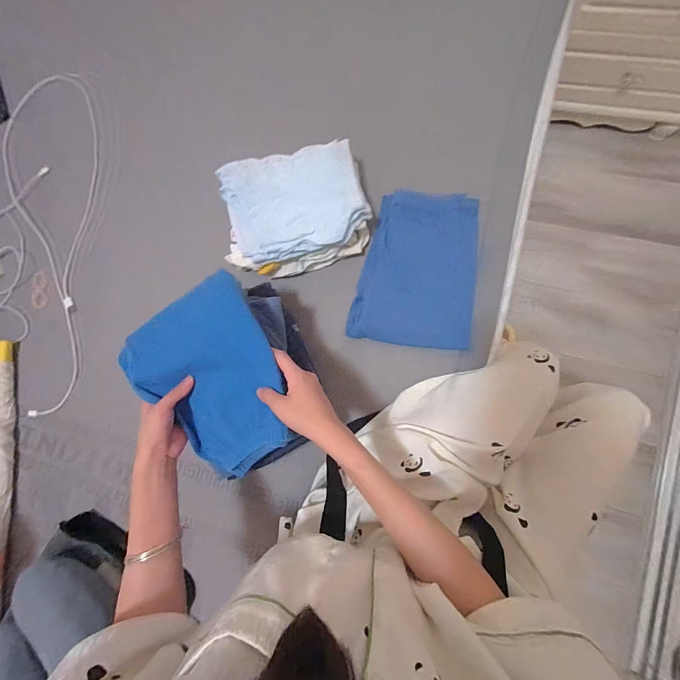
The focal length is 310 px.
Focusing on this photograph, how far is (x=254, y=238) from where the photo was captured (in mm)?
538

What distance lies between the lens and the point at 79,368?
0.629 metres

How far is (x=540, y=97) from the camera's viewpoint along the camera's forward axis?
569 millimetres

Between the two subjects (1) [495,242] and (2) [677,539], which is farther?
(2) [677,539]

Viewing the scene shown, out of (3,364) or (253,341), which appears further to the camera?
(3,364)

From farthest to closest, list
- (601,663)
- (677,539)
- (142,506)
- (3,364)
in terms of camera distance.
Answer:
(677,539) > (3,364) > (142,506) > (601,663)

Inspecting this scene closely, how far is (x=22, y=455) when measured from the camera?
61.6cm

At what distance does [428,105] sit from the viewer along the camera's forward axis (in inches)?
21.56

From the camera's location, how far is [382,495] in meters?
0.323

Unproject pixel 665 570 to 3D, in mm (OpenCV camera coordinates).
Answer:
(865, 613, 827)

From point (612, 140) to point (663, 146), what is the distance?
155 millimetres

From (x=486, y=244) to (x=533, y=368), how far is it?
0.749ft

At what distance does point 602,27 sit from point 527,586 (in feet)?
3.789

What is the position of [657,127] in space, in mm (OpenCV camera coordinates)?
(933, -623, 912)

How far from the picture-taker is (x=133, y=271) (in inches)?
28.46

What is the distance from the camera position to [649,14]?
675 mm

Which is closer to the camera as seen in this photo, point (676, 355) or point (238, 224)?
point (238, 224)

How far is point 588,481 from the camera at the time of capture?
17.08 inches

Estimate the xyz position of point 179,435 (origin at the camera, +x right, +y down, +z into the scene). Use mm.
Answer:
(-213, 127, 413)

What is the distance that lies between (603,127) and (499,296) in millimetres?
859

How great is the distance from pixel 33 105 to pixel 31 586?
942 millimetres

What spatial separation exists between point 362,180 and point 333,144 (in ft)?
0.253

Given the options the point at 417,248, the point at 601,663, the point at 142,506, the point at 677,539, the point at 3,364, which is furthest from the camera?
the point at 677,539
